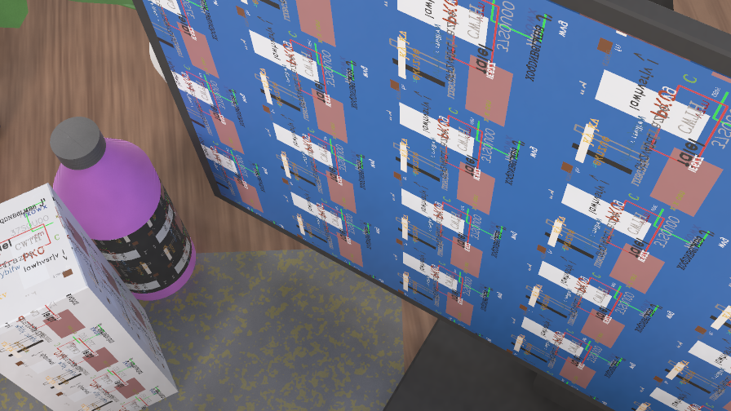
1. Given 20 centimeters, is point (373, 156) nearer the camera than that?
Nope
2. How far is point (149, 143) from where the picture was taken, in centimeters?
76.0 centimeters
3. Determine whether the bottle at (122, 209) is positioned farther from the camera than point (289, 43).
Yep
4. nearer the camera? point (693, 188) or point (179, 49)
Point (693, 188)
5. Of the two, point (263, 85) and point (103, 240), which is closest to the camera?
Point (263, 85)
